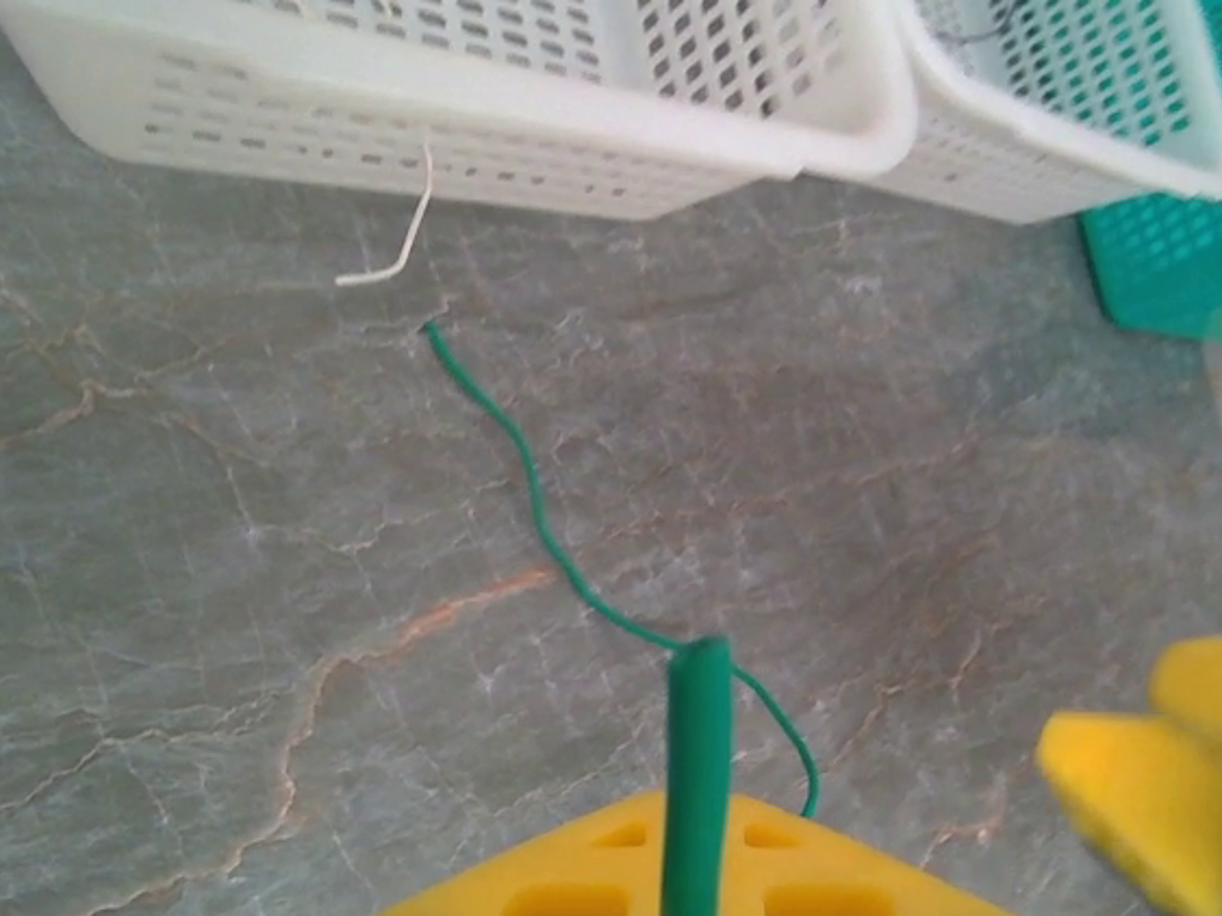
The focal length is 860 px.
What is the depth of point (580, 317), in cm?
31.1
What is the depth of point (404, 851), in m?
0.24
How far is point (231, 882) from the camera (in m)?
0.21
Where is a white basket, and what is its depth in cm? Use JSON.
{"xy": [576, 107], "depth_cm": 19.5}
